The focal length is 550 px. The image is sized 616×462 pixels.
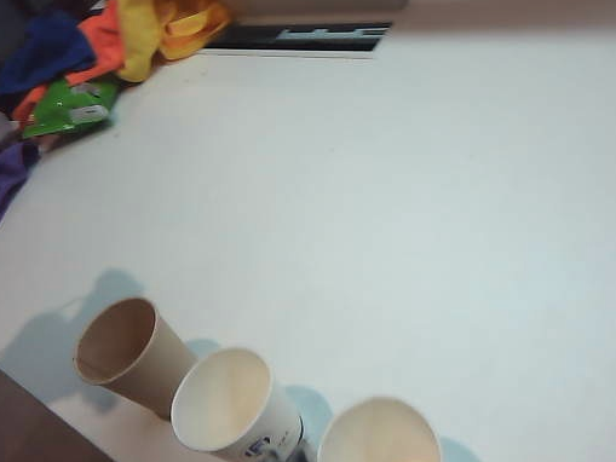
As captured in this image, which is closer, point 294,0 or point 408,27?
point 408,27

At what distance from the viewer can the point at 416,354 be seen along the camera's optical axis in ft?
1.408

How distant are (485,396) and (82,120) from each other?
75.6cm

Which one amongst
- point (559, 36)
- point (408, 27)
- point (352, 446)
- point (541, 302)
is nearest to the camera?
point (352, 446)

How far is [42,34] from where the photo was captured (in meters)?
0.942

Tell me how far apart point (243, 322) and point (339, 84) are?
36.1cm

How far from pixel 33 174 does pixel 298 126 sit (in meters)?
0.469

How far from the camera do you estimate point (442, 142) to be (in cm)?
57.6

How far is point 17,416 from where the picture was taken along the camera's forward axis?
150.5 centimetres

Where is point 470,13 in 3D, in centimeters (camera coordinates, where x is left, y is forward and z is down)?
(-21.1, 71.1, -28.2)

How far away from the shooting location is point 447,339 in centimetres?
42.7

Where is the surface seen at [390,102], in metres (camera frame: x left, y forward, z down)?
(-0.099, 0.657, -0.154)

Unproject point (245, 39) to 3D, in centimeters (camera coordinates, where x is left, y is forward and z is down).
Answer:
(10.3, 92.5, -31.7)

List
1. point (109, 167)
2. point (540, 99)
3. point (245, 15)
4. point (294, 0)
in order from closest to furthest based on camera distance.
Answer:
1. point (540, 99)
2. point (109, 167)
3. point (294, 0)
4. point (245, 15)

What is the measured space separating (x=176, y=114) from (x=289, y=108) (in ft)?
0.682

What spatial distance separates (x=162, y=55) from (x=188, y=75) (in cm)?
9.9

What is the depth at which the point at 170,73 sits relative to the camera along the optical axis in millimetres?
952

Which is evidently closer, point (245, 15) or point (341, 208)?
point (341, 208)

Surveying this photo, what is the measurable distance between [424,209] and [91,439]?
0.370 m

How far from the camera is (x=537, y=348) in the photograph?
0.392 metres

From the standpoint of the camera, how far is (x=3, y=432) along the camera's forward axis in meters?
1.490

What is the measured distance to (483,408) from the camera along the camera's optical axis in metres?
0.381

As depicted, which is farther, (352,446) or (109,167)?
(109,167)
